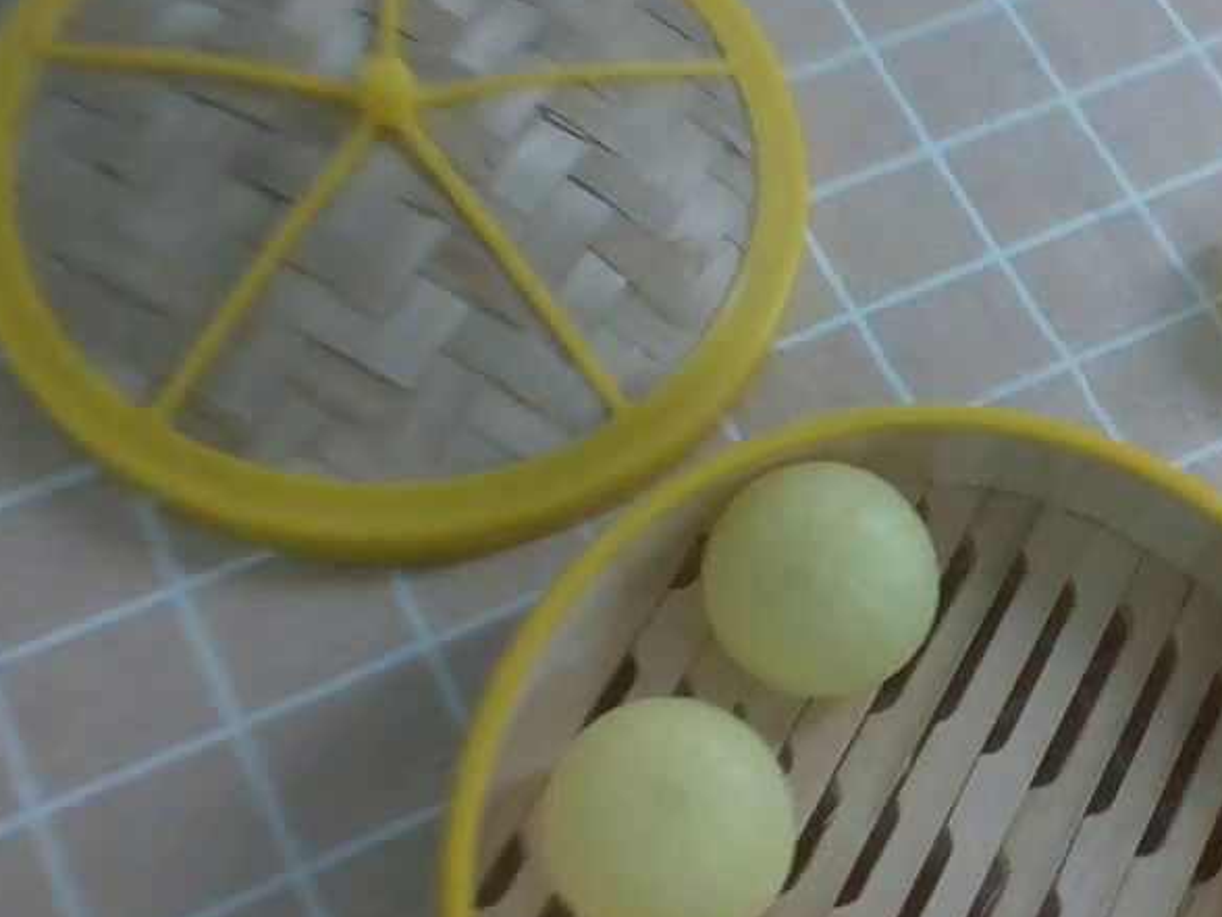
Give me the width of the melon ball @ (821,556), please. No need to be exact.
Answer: About 5 centimeters.
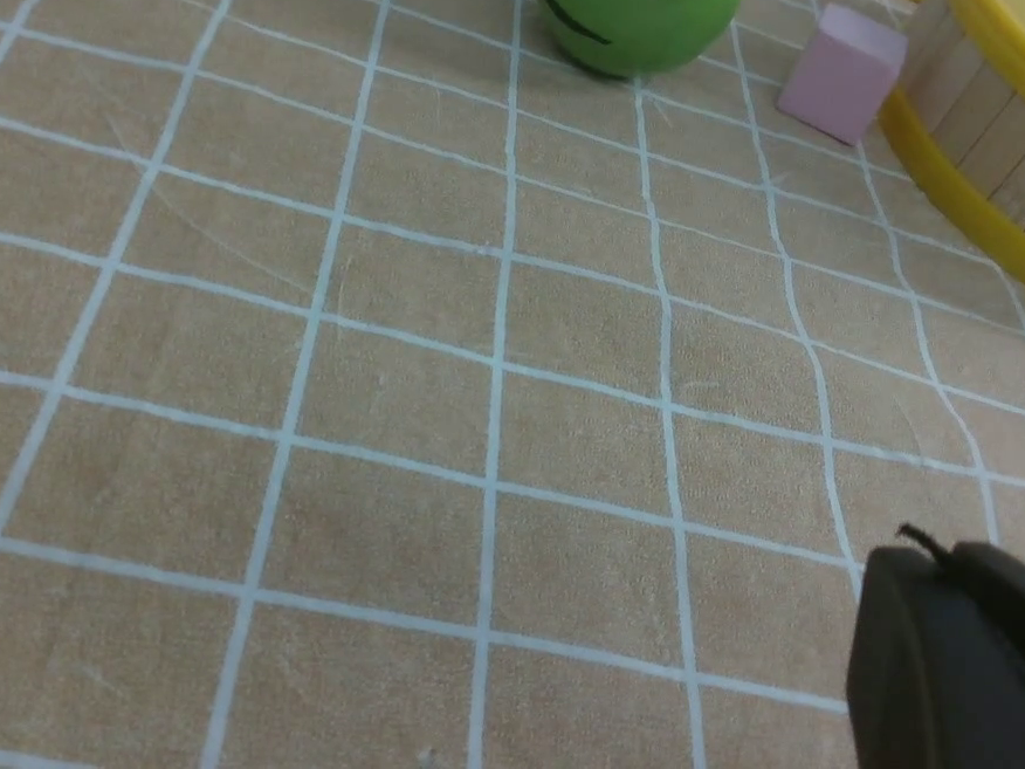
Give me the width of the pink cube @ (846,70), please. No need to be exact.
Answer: About 4 centimeters.
